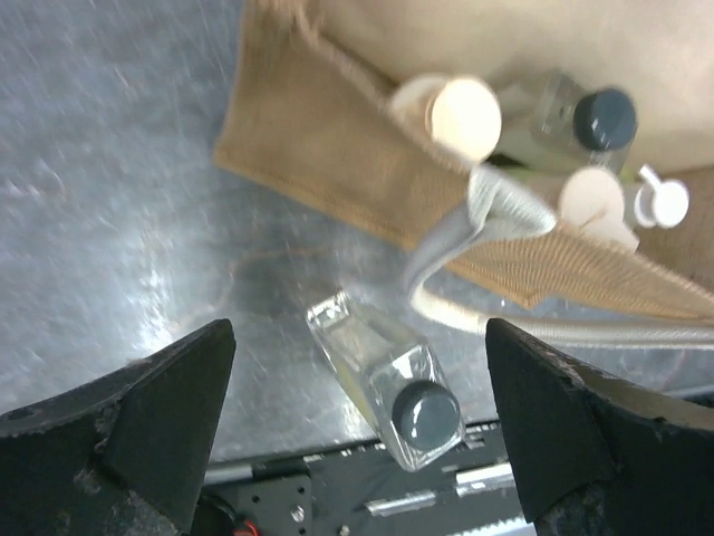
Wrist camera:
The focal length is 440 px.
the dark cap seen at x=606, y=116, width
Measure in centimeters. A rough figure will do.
4 cm

